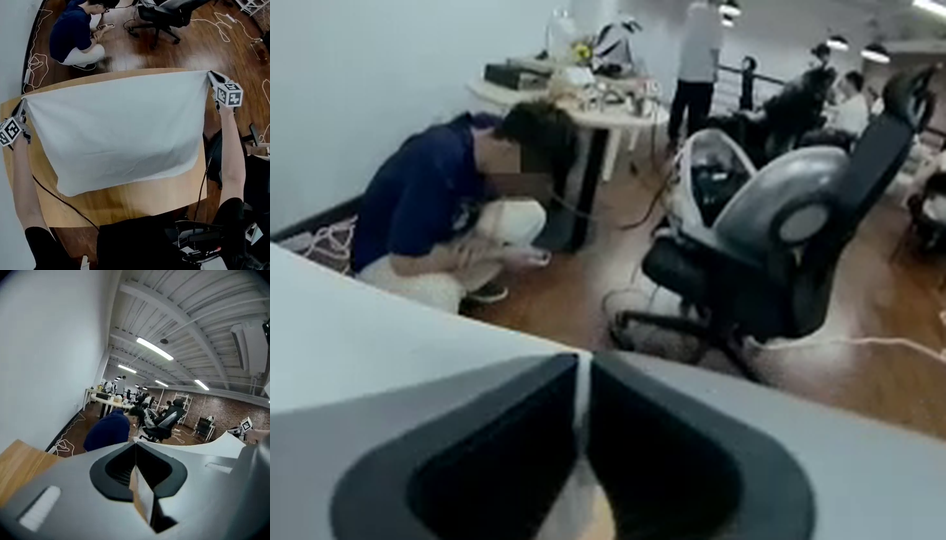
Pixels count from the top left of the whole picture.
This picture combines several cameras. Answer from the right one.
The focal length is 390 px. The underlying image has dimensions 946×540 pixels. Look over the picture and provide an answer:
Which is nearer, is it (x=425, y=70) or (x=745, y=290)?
(x=745, y=290)

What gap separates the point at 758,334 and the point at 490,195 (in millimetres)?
869

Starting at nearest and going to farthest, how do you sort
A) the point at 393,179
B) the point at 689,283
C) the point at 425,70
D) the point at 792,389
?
the point at 393,179 → the point at 689,283 → the point at 792,389 → the point at 425,70

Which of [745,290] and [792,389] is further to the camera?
[792,389]

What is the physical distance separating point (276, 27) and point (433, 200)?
1.01 metres

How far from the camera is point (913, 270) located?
2579 mm

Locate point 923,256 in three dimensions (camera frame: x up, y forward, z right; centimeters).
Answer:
(-3.2, 280.8, 262.5)

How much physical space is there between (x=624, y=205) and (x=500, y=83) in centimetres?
119.6

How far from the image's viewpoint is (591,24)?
3.34 m

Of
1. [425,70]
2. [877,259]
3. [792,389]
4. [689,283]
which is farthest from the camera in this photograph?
[877,259]

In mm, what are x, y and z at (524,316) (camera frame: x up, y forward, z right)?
(-189, 1543, -327)

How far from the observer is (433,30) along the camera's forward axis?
1.73 meters

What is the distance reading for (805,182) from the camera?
816 mm

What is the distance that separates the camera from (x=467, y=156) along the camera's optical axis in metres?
0.96

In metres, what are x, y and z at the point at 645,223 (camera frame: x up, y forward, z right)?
(0.277, 2.360, 0.229)

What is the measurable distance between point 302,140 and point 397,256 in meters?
0.95

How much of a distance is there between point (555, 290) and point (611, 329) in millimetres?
312

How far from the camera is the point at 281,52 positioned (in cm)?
101.9

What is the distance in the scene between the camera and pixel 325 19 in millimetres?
1115

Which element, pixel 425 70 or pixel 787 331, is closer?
pixel 787 331

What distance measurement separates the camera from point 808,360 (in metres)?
1.66

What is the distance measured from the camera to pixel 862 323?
1.93 m

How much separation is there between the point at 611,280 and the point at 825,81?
2233mm
